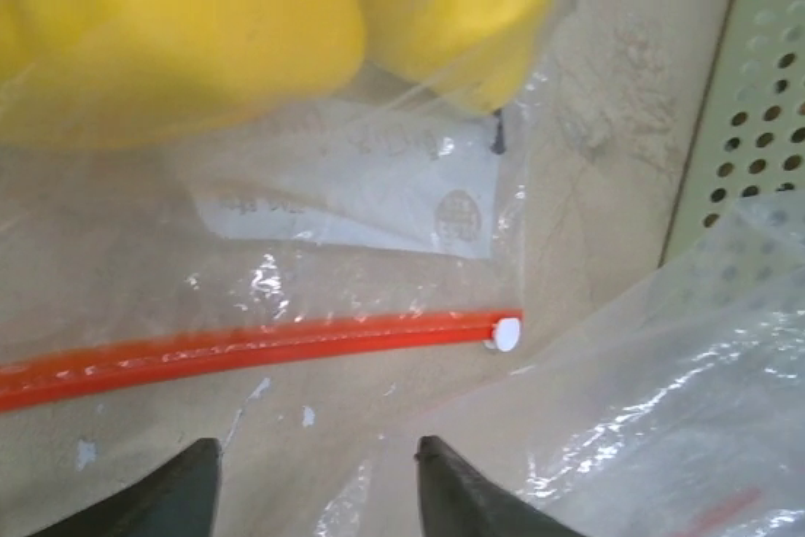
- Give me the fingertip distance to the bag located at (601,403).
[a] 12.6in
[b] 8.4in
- b
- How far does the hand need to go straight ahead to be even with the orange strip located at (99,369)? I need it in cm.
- 1.4cm
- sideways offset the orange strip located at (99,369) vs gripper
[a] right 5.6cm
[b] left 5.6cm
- b
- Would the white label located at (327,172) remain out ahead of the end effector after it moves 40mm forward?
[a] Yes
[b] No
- a
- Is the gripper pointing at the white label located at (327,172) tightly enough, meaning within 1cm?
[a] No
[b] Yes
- a
